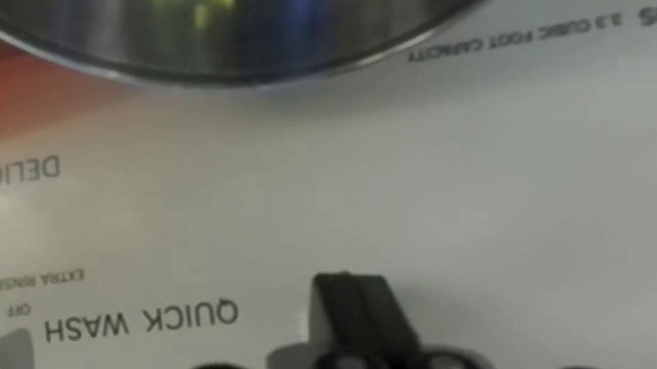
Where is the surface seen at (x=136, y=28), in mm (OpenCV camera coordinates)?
(-36, -30, 156)

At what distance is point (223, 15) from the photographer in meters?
0.158

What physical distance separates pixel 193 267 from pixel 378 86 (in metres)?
0.058

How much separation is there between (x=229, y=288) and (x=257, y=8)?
0.208 feet

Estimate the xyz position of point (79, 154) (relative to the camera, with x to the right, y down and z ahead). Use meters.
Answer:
(-0.059, -0.007, 0.193)

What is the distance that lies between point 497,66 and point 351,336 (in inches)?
2.96

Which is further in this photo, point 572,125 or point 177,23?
point 572,125

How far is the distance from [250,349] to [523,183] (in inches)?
2.68

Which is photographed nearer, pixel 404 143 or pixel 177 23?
pixel 177 23

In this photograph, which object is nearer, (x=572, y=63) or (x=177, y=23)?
(x=177, y=23)

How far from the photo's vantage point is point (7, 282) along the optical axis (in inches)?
7.50

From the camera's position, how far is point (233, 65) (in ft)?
0.535

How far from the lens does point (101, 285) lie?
18.8 centimetres

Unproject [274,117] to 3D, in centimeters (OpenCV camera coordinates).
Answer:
(-1.3, -1.5, 19.0)

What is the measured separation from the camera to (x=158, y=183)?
7.48 inches

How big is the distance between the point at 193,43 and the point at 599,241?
9.2 cm

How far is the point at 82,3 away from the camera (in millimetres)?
150

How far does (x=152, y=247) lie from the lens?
18.8cm

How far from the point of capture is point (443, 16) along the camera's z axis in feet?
0.510

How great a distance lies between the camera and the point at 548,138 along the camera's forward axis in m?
0.184
